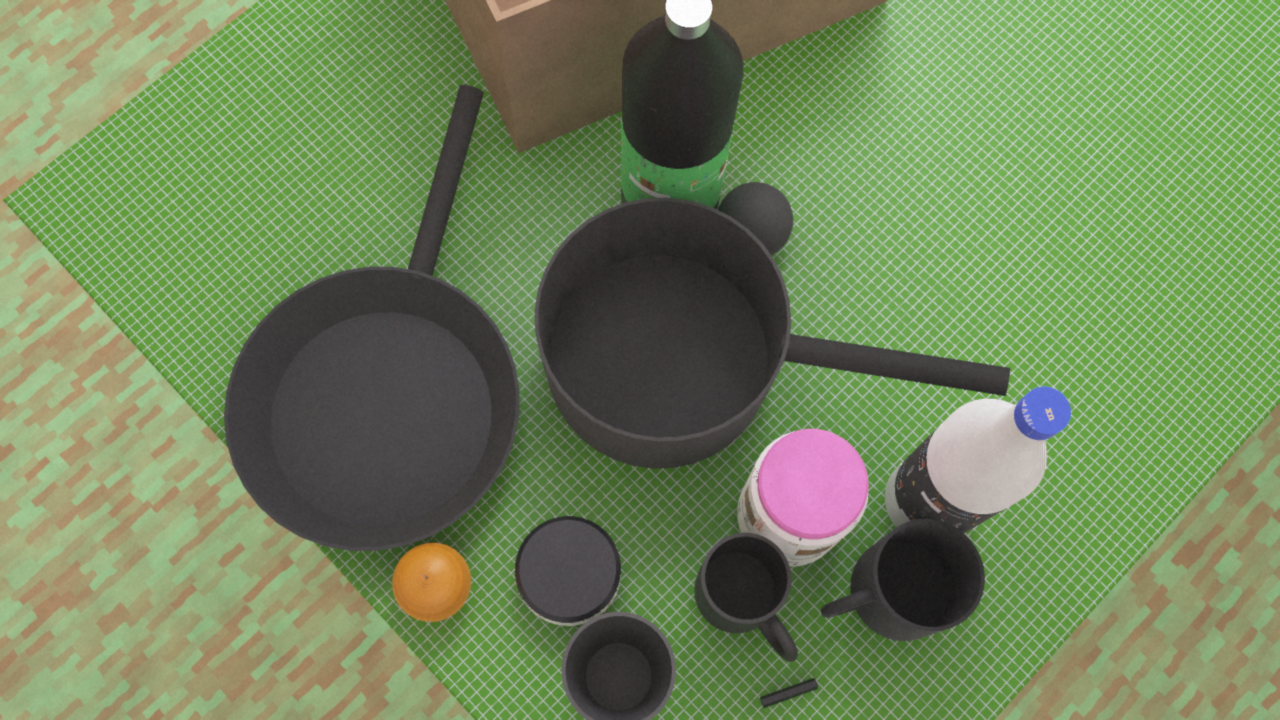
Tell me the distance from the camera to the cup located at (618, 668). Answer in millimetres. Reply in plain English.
The camera is 1014 millimeters from the cup located at (618, 668).
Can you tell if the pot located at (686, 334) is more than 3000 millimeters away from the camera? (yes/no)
No
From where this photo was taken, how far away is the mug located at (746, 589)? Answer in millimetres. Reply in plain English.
That's 1034 millimeters.
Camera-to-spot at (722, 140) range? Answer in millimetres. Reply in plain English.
The depth is 962 millimeters.
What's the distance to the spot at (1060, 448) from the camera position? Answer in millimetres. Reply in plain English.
1077 millimeters.
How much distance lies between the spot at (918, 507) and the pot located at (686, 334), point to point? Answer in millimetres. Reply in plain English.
Straight line: 253 millimeters.
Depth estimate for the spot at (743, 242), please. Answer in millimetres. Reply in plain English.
Approximately 1024 millimeters.
